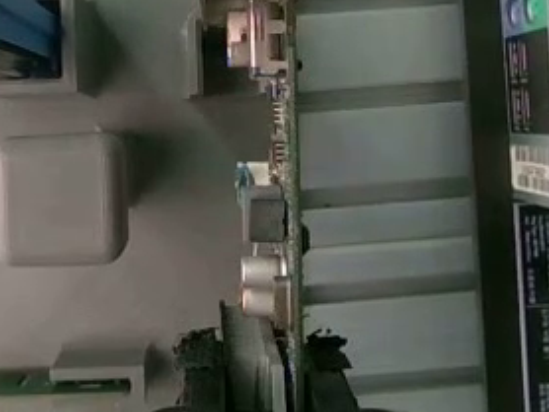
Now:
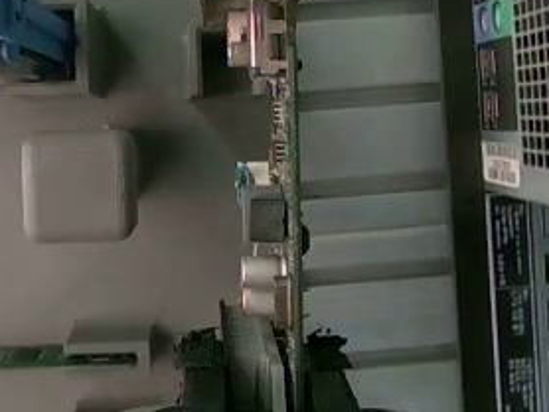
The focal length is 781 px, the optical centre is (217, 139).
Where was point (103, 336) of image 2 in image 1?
[94, 360]
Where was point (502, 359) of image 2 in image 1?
[532, 384]
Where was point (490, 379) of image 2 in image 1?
[519, 405]
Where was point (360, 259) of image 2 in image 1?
[375, 273]
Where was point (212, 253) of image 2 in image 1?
[211, 262]
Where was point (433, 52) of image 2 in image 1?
[456, 46]
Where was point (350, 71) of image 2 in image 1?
[365, 68]
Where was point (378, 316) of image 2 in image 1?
[395, 336]
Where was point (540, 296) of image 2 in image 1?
out of view
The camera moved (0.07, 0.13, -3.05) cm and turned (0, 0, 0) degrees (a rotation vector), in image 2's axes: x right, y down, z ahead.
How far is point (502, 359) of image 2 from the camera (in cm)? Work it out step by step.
Same point in image 1: (532, 384)
Lens distortion: small
Without the rotation = (532, 384) rotated by (0, 0, 0) degrees = (532, 384)
Parallax in x = 532 - 502 = 30 px
Pixels from centre = 532 - 217 = 315 px
Depth = (focal length * move right - pixels from centre * move ahead) / parallax = (781 * 0.07 - 315 * (-3.05)) / 30 = (54.67 - (-960.75)) / 30 = 1015.42 / 30 = 33.8 cm
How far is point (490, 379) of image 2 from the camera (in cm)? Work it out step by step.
Same point in image 1: (519, 405)
Lens distortion: small
Without the rotation = (519, 405) rotated by (0, 0, 0) degrees = (519, 405)
Parallax in x = 519 - 490 = 29 px
Pixels from centre = 519 - 217 = 302 px
Depth = (focal length * move right - pixels from centre * move ahead) / parallax = (781 * 0.07 - 302 * (-3.05)) / 29 = (54.67 - (-921.1)) / 29 = 975.77 / 29 = 33.6 cm
